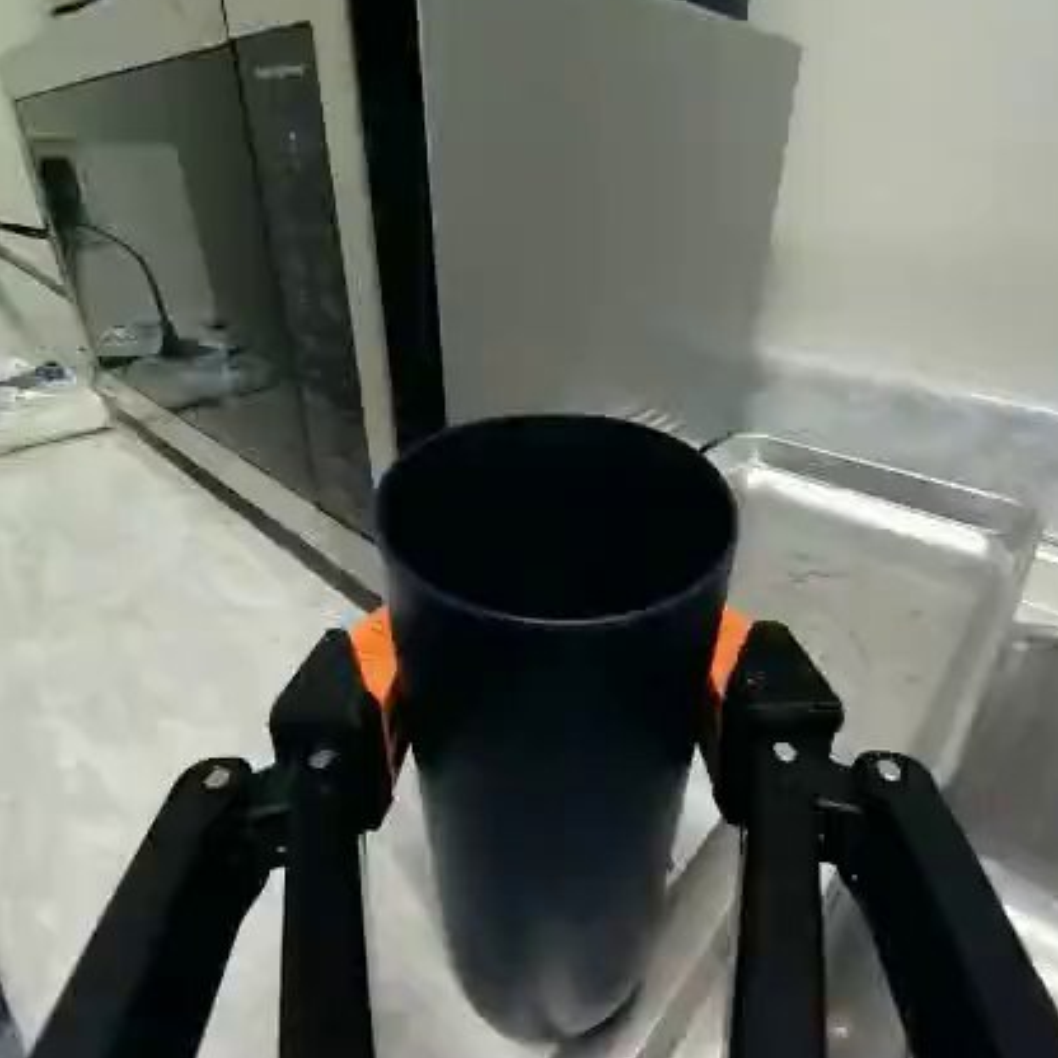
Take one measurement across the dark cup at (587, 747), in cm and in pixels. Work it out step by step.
True size ≈ 15.6 cm
Endpoints: (543, 417), (622, 1002)
Size in pixels = √((622 − 543)² + (1002 − 417)²) = 590 px
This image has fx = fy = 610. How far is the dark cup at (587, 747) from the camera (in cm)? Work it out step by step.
Depth = focal length × true size / size in pixels = 610 × 15.6 / 590 = 16.1 cm
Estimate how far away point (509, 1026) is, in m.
0.161
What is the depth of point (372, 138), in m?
0.218
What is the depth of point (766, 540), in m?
0.442
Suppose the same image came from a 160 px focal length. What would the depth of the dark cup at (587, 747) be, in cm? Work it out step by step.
Depth = focal length × true size / size in pixels = 160 × 15.6 / 590 = 4.2 cm
